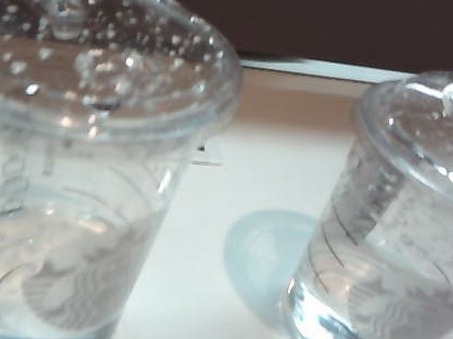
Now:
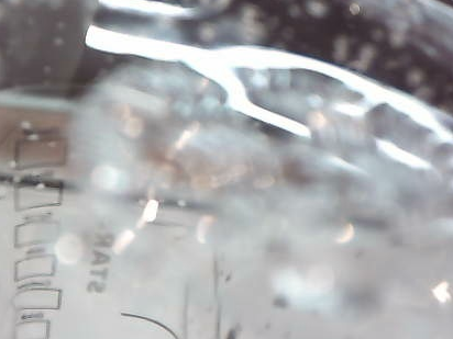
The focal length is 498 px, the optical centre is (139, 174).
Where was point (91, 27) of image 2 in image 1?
out of view
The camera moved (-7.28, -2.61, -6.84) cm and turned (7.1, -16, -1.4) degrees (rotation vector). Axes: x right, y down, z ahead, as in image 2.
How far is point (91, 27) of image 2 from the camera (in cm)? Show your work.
Match in image 1: out of view, so can't triangulate
Depth: about 47.2 cm
